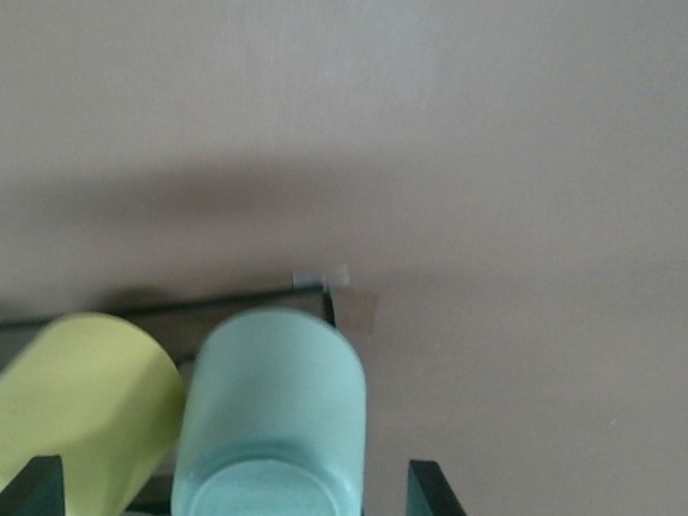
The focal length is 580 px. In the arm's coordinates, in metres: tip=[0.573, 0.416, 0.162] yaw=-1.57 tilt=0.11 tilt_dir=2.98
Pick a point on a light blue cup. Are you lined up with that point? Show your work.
Light blue cup: at (267, 492)
Spot straight below the gripper: (240, 472)
Gap right in the picture ≈ 0.007 m
Gap up in the picture ≈ -0.006 m
Picture right, in the arm's axes = (cos(yaw), sin(yaw)) = (cos(-1.57), sin(-1.57)) = (0.001, -1.000)
Picture up, in the arm's axes = (-sin(yaw), cos(yaw)) = (1.000, 0.001)
Move = gap right · picture right + gap up · picture up = 0.007 · (0.001, -1.000) + (-0.006) · (1.000, 0.001) = (-0.006, -0.007) m
New position = tip + move = (0.573, 0.416) + (-0.006, -0.007) = (0.567, 0.409) m
Length of the move = √((-0.006)² + (-0.007)²) = 0.009 m
Lined up (within 0.02 m)? 0.009 < 0.02, so yes
